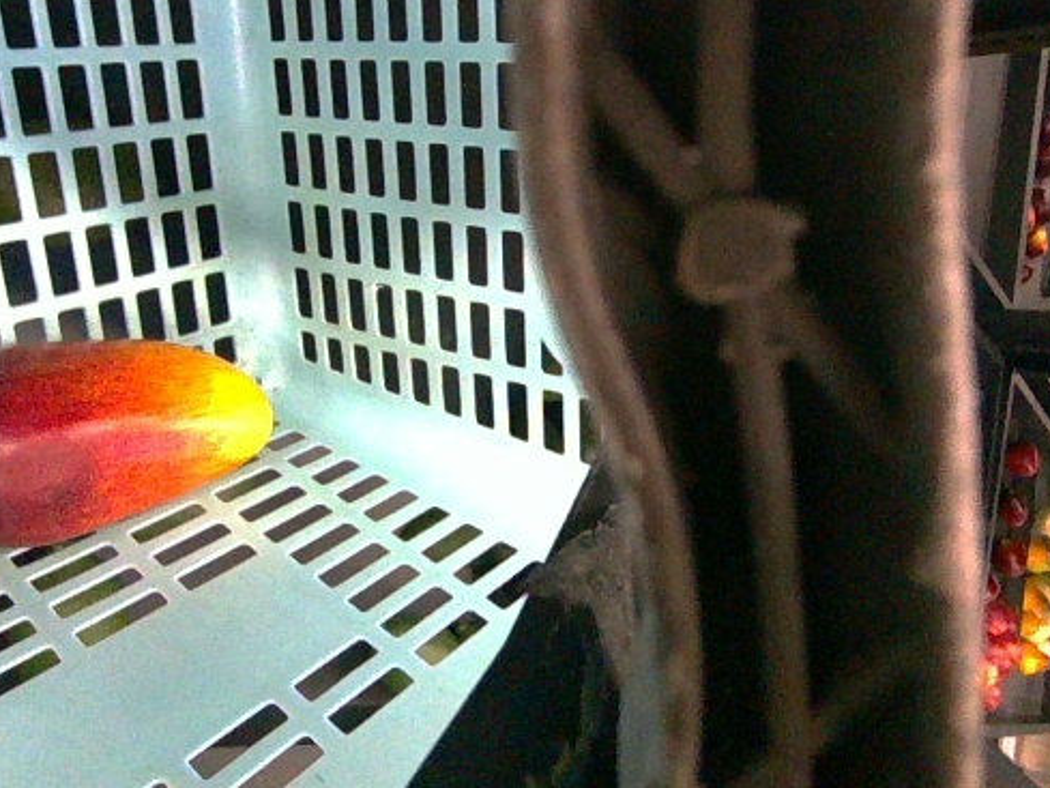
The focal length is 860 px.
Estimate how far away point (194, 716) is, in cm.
21.7
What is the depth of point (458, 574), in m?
0.277
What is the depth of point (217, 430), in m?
0.275
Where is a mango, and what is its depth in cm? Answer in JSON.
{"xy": [65, 441], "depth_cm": 24.1}
